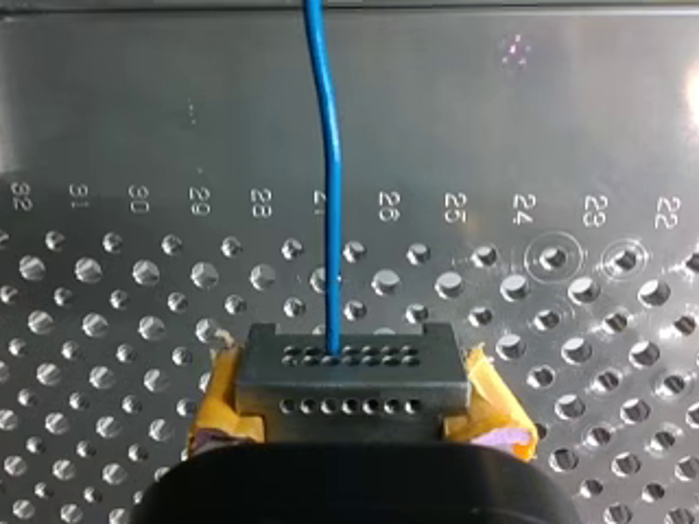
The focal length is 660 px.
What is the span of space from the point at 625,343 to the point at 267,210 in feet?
0.392

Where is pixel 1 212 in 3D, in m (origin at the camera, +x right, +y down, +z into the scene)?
(-0.116, -0.016, 0.219)

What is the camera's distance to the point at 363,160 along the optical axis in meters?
0.199

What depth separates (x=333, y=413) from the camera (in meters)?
0.114

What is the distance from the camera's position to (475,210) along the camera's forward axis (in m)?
0.200

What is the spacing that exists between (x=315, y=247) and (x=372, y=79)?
0.054m

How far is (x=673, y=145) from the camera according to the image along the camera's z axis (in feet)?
0.615

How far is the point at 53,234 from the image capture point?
21.9 cm

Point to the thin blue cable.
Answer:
(333, 164)

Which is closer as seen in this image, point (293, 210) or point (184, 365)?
point (293, 210)

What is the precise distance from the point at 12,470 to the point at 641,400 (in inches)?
9.08

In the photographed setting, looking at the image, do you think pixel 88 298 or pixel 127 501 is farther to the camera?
pixel 127 501

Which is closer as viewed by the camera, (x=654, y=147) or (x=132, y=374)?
(x=654, y=147)

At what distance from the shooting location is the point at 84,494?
0.251 m

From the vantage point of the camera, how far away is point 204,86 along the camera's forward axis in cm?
19.8

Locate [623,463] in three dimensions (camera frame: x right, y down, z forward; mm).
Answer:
(92, 68, 222)

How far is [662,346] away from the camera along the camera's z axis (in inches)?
8.08

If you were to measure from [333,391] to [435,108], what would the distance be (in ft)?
0.352
